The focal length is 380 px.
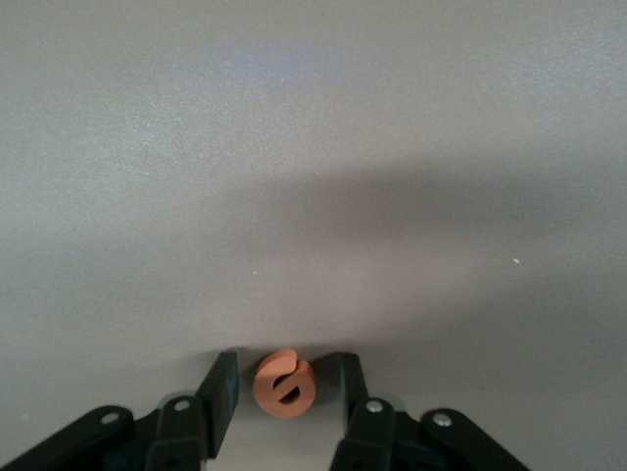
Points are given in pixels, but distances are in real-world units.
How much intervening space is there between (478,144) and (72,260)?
0.168 m

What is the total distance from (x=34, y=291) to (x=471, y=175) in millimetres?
185

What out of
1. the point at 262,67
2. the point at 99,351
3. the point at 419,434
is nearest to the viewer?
the point at 419,434

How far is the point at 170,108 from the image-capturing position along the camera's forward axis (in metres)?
0.143

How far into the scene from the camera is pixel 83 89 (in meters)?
0.144

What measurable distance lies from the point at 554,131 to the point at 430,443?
116 millimetres

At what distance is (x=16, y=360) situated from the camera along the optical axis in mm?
165

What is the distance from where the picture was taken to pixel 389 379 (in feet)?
0.519

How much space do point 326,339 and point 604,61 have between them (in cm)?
14.5

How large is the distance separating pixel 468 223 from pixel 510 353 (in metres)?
0.057

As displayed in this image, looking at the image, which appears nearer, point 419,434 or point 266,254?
point 419,434

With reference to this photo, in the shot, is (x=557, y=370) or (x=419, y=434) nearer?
(x=419, y=434)

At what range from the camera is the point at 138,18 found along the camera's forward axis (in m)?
0.138

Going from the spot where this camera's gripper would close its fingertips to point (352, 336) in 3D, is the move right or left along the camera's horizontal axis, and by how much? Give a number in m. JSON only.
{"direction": "right", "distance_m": 0.026}

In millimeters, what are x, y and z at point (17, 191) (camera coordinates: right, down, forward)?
(-121, -18, 152)

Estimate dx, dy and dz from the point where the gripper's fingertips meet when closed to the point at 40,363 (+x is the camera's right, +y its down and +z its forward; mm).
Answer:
(-110, -4, 1)

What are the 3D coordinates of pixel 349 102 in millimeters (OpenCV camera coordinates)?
(12, -50, 140)

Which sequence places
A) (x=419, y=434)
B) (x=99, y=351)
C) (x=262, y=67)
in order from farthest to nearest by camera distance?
(x=99, y=351) → (x=262, y=67) → (x=419, y=434)

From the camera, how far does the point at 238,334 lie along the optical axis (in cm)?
15.8

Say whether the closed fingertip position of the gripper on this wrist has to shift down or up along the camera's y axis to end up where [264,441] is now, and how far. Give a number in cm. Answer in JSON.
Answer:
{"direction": "down", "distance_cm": 3.0}

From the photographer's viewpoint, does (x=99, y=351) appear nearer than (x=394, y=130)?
No

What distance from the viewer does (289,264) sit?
0.152 m

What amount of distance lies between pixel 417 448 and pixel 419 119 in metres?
0.108

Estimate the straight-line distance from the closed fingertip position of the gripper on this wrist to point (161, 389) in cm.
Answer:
5.7

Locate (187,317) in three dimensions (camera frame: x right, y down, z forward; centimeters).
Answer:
(-5.3, 3.3, 15.8)

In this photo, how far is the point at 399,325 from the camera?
0.154 metres

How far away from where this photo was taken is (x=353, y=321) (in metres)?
0.154
